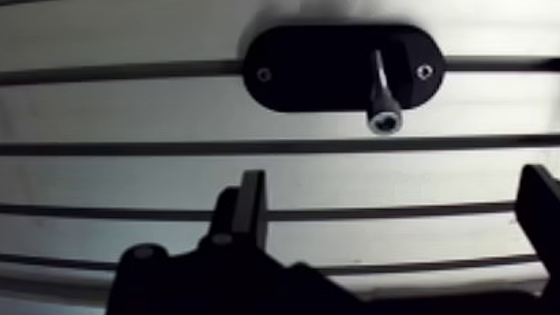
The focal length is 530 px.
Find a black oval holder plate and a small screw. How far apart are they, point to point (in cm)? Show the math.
Black oval holder plate: pixel (307, 67), depth ~ 25.8 cm
Small screw: pixel (424, 70), depth ~ 26.4 cm
Offset across the image ~ 6.0 cm
Depth offset = 26.4 - 25.8 = 0.6 cm
Total distance = sqrt(offset across the image**2 + depth offset**2) = sqrt(6.0**2 + 0.6**2) = 6.0 cm
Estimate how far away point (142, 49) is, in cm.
26.9
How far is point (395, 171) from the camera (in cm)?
30.6
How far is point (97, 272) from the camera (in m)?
0.35
